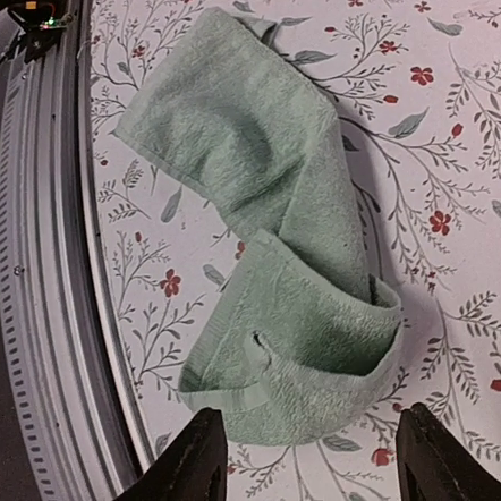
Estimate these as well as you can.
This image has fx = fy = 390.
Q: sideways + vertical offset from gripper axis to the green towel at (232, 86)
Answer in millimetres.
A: Left: 55 mm and up: 66 mm.
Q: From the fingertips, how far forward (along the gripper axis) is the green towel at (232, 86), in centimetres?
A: 22.6 cm.
